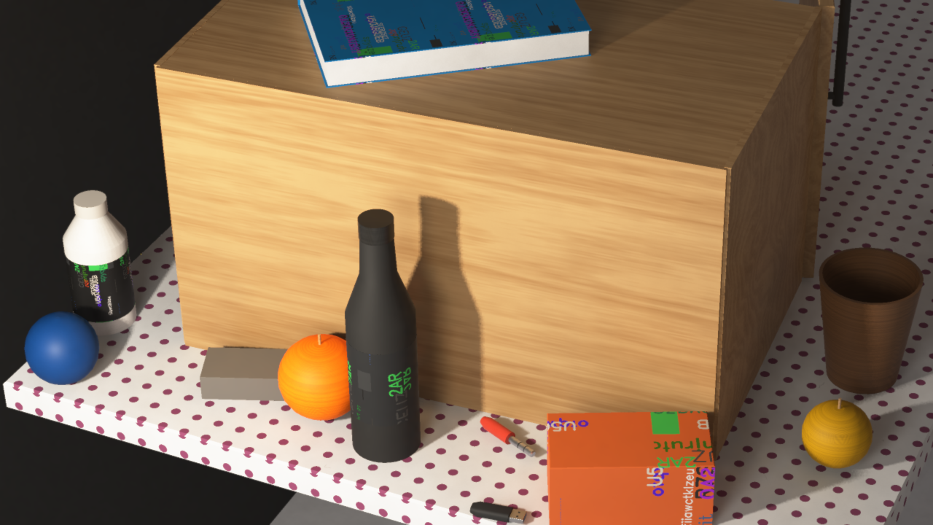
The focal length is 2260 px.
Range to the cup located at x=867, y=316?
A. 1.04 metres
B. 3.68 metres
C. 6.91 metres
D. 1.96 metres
D

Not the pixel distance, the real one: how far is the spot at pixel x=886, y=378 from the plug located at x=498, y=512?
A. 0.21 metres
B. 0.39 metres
B

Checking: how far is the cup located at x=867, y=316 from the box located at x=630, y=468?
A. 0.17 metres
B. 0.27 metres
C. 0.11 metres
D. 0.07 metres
B

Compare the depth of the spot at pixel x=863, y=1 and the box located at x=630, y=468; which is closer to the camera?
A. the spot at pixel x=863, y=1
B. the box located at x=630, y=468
B

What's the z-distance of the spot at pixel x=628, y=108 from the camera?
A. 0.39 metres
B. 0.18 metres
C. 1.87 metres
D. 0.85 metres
C

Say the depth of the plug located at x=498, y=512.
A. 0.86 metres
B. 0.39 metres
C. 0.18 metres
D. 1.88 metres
D

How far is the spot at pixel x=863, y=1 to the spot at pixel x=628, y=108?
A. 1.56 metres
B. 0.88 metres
B

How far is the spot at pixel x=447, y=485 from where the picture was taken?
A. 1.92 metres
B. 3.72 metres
A

